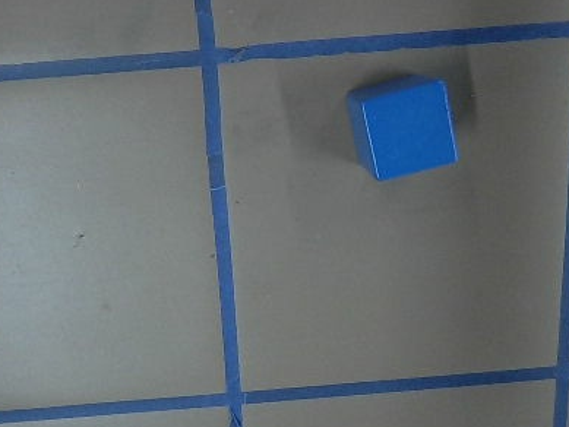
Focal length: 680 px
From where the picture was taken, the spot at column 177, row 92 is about 42.7 centimetres away.
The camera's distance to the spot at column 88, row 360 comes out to 46.8 centimetres.
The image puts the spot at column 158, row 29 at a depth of 41.6 centimetres.
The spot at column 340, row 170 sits 45.0 centimetres from the camera.
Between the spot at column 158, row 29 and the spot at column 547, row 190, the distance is 27.6 centimetres.
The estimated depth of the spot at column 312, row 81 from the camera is 43.4 centimetres.
